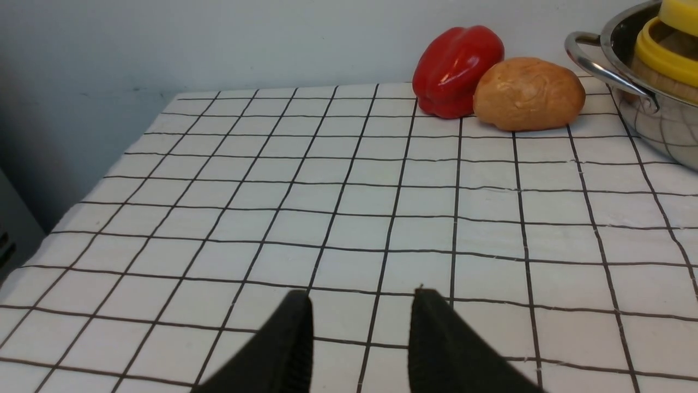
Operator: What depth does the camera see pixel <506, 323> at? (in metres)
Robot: About 0.28 metres.
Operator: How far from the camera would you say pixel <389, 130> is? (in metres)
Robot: About 0.46 metres from the camera.
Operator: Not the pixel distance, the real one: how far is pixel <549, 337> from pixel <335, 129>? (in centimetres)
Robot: Roughly 27 centimetres in a straight line.
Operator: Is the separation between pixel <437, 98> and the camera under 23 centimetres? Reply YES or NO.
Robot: NO
